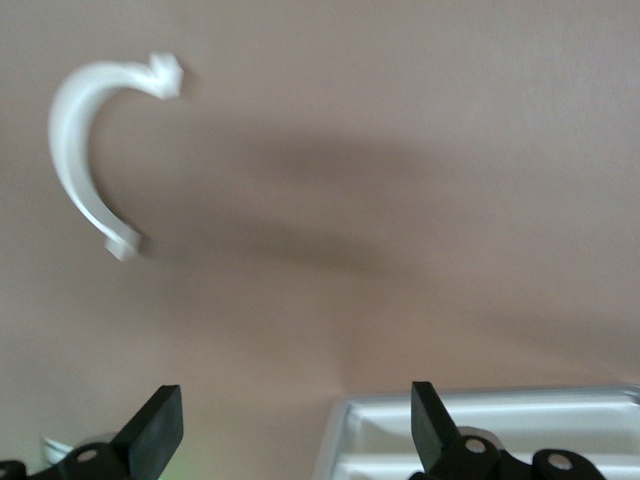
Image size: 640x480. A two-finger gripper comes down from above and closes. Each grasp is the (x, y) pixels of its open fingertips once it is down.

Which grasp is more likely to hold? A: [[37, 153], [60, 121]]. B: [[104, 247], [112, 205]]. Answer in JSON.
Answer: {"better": "B", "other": "finger_hits_object"}

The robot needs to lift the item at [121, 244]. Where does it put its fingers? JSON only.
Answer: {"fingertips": [[43, 135], [101, 161]]}

